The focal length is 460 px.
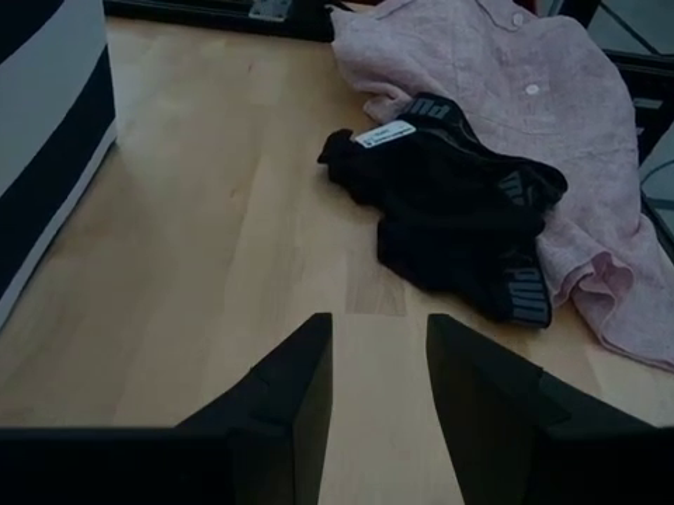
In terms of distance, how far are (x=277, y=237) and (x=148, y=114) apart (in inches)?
8.62

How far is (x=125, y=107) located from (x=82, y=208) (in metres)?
0.16

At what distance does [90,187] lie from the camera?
1.233ft

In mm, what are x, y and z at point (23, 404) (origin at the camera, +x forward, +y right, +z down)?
(245, -170, 83)

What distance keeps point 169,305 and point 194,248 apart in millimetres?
53

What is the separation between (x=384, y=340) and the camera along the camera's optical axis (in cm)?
30.1

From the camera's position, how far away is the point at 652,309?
334 millimetres

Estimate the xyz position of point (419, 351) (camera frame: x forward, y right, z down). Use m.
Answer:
(0.297, 0.054, 0.065)

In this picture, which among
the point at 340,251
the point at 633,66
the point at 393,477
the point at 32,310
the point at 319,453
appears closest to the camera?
the point at 319,453

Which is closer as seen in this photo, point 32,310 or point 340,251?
point 32,310

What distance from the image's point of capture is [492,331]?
0.32 meters

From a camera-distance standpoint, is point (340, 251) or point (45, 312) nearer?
point (45, 312)

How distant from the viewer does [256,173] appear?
413mm

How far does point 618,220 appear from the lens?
0.39 meters

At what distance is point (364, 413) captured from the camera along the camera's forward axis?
263mm

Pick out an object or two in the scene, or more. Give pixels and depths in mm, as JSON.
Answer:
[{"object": "black garment", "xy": [464, 211], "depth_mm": 348}]

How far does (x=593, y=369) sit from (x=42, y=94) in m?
0.39

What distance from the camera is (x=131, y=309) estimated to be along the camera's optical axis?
29.6cm
